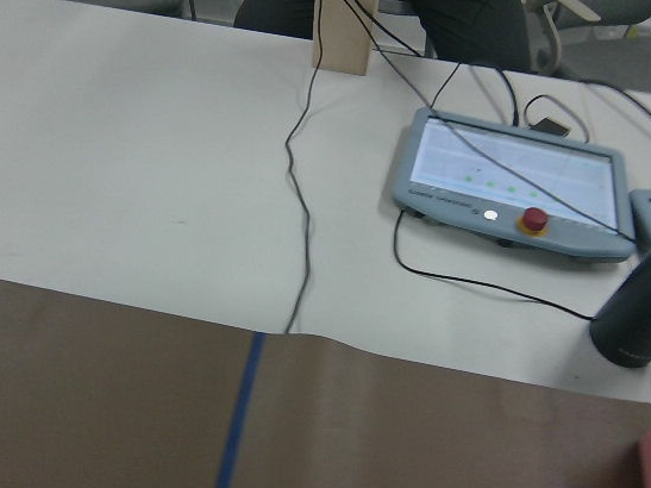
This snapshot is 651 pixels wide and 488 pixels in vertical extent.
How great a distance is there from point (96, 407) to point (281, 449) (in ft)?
0.467

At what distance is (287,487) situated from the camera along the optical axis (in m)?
0.379

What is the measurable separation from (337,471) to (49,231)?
1.572 feet

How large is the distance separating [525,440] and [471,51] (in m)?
0.874

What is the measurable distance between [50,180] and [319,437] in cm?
53.5

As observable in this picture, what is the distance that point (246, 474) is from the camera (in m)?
0.384

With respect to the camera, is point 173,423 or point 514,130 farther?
point 514,130

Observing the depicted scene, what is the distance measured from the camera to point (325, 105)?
88.5 cm

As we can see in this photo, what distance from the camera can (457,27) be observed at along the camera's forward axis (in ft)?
3.637

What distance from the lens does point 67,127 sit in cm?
80.4

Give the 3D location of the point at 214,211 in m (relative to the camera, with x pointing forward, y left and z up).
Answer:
(0.712, 0.143, 0.042)

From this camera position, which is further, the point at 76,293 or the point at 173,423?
the point at 76,293

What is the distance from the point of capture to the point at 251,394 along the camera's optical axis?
0.424 m

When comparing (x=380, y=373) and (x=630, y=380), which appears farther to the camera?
(x=630, y=380)

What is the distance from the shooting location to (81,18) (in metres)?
1.014

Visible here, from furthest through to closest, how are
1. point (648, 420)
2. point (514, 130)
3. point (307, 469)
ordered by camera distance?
point (514, 130)
point (648, 420)
point (307, 469)

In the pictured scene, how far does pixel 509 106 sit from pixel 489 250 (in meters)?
0.349

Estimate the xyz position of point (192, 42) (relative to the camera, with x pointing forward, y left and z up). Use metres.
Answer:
(0.987, 0.237, 0.358)

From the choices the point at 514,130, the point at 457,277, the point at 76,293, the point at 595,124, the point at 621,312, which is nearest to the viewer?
the point at 621,312

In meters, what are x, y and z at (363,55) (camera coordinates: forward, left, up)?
(0.925, -0.063, 0.312)

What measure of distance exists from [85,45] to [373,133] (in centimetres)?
52.9

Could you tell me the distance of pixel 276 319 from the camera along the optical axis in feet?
1.993

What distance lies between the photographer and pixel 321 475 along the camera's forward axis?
38.7 centimetres
